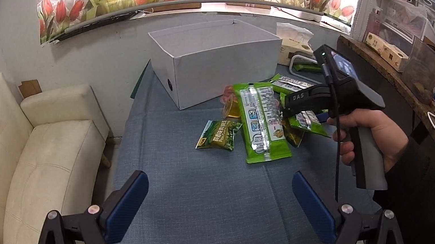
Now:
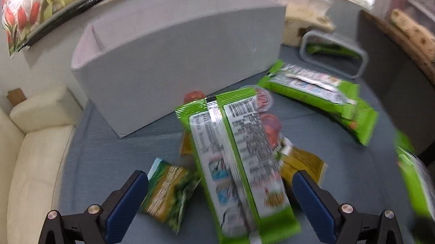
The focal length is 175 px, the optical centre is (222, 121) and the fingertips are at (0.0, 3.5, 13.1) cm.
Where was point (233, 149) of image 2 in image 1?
[260, 106]
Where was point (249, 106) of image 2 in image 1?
[269, 89]
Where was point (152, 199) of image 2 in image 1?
[214, 135]
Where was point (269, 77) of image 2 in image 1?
[271, 82]
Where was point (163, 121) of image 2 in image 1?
[207, 103]
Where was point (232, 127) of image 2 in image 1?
[260, 97]
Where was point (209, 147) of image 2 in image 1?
[249, 104]
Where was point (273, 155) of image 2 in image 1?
[278, 113]
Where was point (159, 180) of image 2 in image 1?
[215, 127]
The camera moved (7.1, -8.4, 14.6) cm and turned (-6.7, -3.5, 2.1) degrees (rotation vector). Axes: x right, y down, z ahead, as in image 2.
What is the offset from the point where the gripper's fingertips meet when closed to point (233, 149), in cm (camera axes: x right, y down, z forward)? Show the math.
Match in image 1: (260, 106)
Lens distortion: small
With the camera's turn undone = (260, 106) rotated by (6.7, 3.5, -2.1) degrees = (271, 83)
Parallax in y = 83 − 149 = -66 px
Pixels from centre = 83 − 121 = -38 px
Depth = (focal length × move down − pixels from centre × move ahead) ÷ parallax = (175 × (-8.4) − (-38) × 14.6) ÷ (-66) = (-1470 − (-554.8)) ÷ (-66) = -915.2 ÷ (-66) = 13.9 cm
Right of the camera = (x − centre x) × depth ÷ focal length = (233 − 222) × 13.9 ÷ 175 = 0.9 cm
Down from the camera = (y − centre y) × depth ÷ focal length = (149 − 121) × 13.9 ÷ 175 = 2.2 cm
Offset = (right, down, depth) − fingertips = (0.9, 2.2, 13.9) − (0.0, 3.5, 13.1) = (0.9, -1.3, 0.8) cm
Would closing now pinch that exact spot? maybe
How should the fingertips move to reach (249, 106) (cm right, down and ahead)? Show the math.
Match in image 1: (269, 89)
Lens distortion: small
With the camera's turn undone = (269, 89) rotated by (6.7, 3.5, -2.1) degrees = (281, 64)
Parallax in y = 64 − 106 = -42 px
Pixels from centre = 64 − 121 = -57 px
Depth = (focal length × move down − pixels from centre × move ahead) ÷ parallax = (175 × (-8.4) − (-57) × 14.6) ÷ (-42) = (-1470 − (-832.2)) ÷ (-42) = -637.8 ÷ (-42) = 15.2 cm
Right of the camera = (x − centre x) × depth ÷ focal length = (249 − 222) × 15.2 ÷ 175 = 2.3 cm
Down from the camera = (y − centre y) × depth ÷ focal length = (106 − 121) × 15.2 ÷ 175 = -1.3 cm
Offset = (right, down, depth) − fingertips = (2.3, -1.3, 15.2) − (0.0, 3.5, 13.1) = (2.3, -4.8, 2.1) cm
Would closing now pinch that exact spot? no
